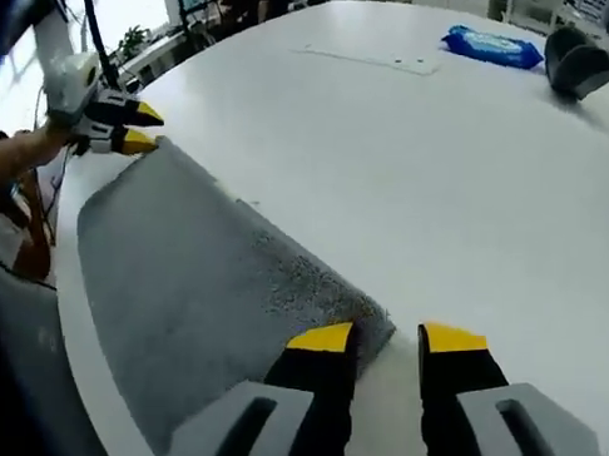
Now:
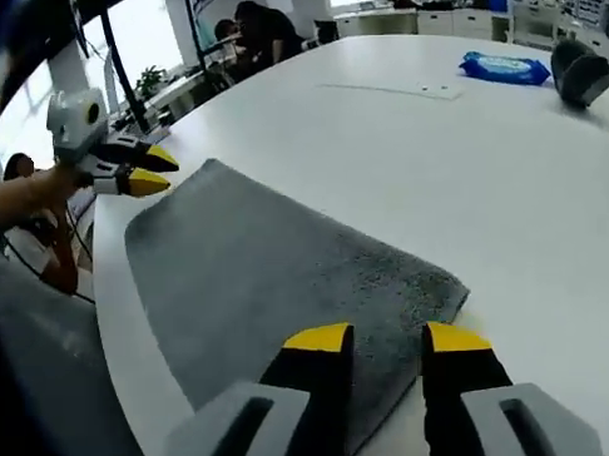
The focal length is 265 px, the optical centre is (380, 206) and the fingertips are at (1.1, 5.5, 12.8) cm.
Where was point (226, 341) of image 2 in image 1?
[168, 341]
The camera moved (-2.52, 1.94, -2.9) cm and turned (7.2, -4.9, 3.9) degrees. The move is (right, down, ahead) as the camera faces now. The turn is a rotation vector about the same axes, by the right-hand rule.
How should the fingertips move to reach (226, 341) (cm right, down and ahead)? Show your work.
In image 1: (168, 341)
Lens distortion: too large to triangulate
Depth by eye ≈ 14.0 cm
Right of the camera ≈ -10.5 cm
Down from the camera ≈ 9.2 cm
From the fingertips = (right, down, depth) - fingertips = (-10.5, 9.2, 14.0) - (1.1, 5.5, 12.8) = (-11.6, 3.7, 1.2) cm
Would closing now pinch that exact spot? no
